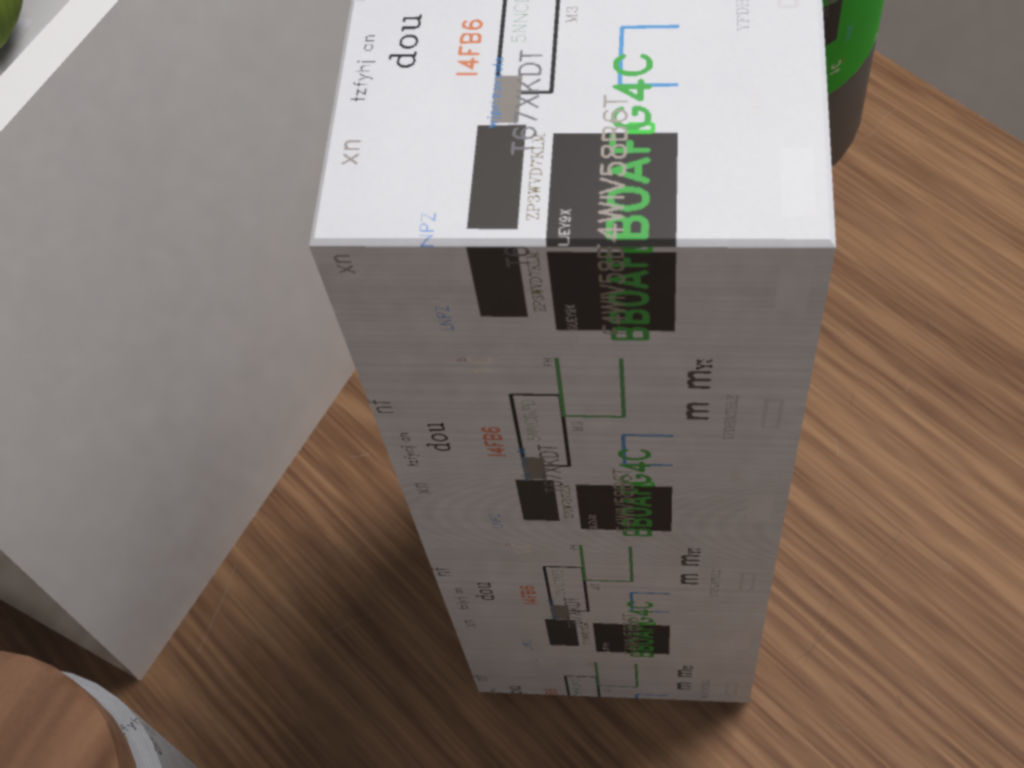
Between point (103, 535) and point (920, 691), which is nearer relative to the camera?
point (103, 535)

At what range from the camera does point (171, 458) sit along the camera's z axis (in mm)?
338

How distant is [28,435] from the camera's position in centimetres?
28.4

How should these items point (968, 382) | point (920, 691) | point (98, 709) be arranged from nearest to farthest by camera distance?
point (98, 709) < point (920, 691) < point (968, 382)

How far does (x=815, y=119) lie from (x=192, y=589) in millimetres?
246

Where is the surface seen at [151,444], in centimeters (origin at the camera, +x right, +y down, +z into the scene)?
(-8.6, 1.4, 32.7)

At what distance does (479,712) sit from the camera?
35.7cm

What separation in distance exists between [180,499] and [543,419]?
15.6 cm

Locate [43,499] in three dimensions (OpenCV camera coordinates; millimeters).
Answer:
(-101, 25, 298)

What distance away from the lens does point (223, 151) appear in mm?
306

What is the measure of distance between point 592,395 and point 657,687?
15.1cm

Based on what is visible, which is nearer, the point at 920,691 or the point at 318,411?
the point at 920,691

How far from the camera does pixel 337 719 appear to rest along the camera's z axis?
0.36 m

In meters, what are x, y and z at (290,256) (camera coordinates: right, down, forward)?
(-0.056, -0.032, 0.351)

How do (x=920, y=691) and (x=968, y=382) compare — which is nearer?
(x=920, y=691)

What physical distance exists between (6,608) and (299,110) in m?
0.17

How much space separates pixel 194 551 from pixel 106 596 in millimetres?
35

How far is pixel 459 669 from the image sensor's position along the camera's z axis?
1.190 feet

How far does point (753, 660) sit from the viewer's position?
32.1 cm

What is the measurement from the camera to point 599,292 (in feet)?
0.62

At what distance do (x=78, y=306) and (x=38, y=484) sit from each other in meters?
0.04

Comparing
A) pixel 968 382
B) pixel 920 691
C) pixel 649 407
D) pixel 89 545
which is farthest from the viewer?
pixel 968 382

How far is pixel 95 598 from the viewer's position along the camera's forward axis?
0.33 m
